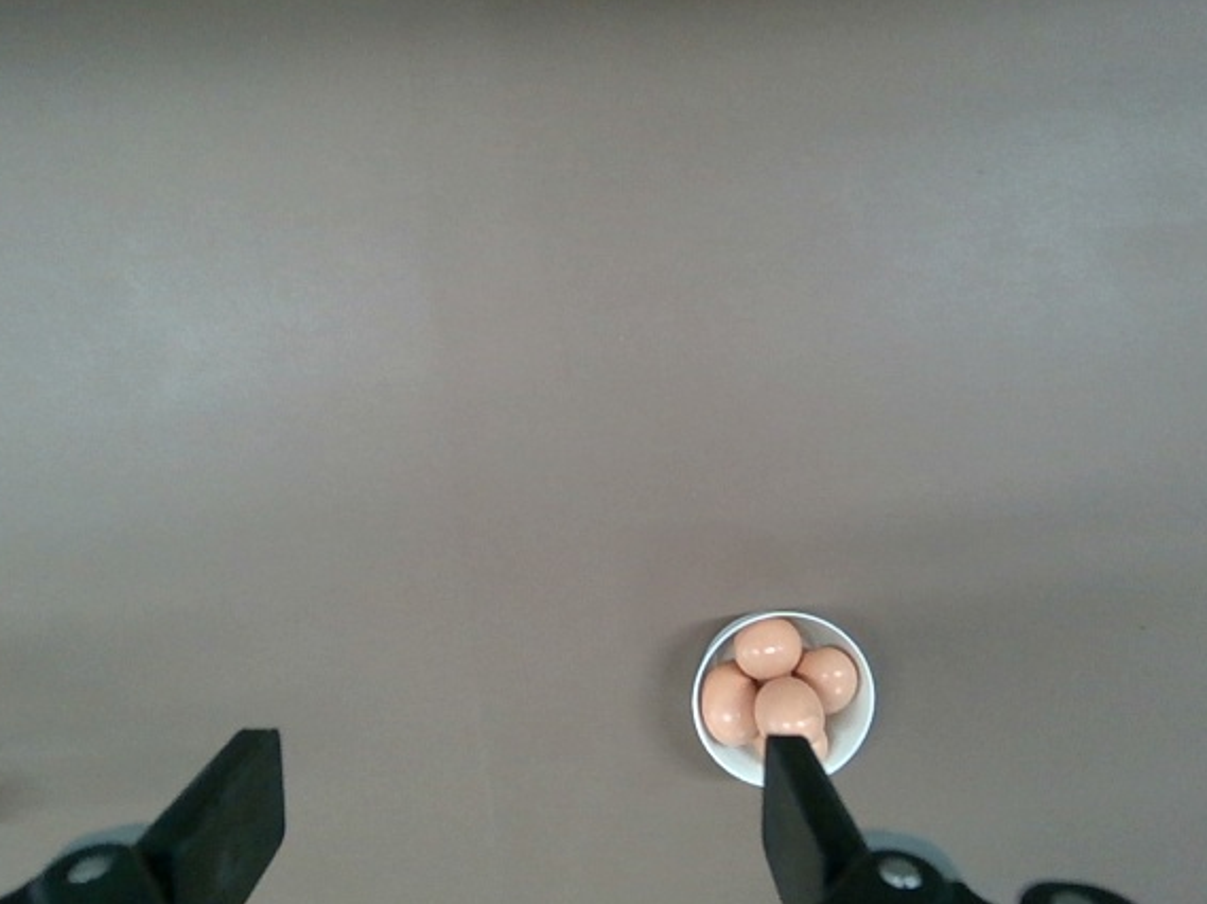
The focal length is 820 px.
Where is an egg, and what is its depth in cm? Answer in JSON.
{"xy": [771, 641], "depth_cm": 52.3}
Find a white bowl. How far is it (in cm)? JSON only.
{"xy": [849, 726], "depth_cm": 53.5}
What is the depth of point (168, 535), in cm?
56.8
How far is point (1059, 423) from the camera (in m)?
0.556
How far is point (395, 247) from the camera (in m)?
0.549
